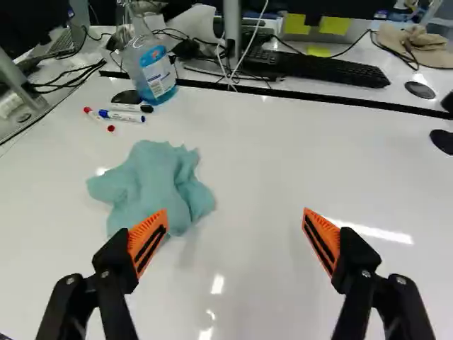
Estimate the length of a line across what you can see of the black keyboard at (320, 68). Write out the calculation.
Actual size ≈ 41.8 cm
Opposite edges: (244, 58), (386, 77)
Apparent size = sqrt((386 - 244)^2 + (77 - 58)^2) = 143 px
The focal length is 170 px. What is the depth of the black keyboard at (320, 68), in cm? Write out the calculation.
Depth = focal length * actual size / apparent size = 170 * 41.8 / 143 = 49.7 cm
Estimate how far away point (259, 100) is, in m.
0.46
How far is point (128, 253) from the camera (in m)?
0.12
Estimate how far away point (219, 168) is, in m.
0.33
